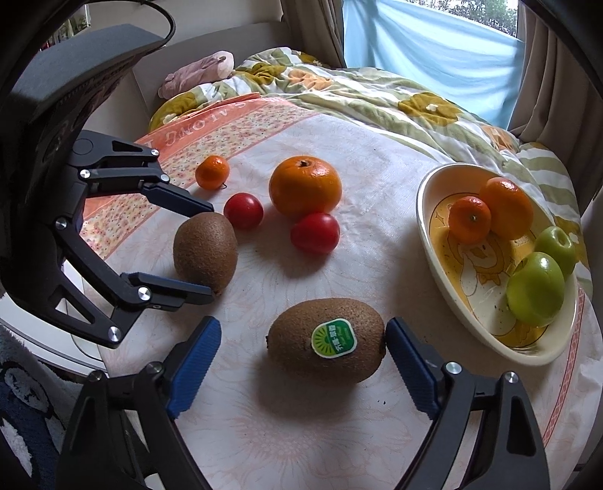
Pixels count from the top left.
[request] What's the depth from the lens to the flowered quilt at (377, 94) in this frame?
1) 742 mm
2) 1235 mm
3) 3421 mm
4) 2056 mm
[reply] 1
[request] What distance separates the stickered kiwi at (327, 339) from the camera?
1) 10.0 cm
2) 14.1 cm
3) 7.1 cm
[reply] 1
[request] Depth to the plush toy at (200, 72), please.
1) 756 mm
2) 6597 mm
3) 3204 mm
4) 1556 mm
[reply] 1
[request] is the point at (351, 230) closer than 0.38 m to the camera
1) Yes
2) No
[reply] 1
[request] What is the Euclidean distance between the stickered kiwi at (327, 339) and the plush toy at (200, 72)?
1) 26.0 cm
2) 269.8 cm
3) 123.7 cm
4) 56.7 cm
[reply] 3
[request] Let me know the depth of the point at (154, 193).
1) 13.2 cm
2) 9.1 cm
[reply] 1
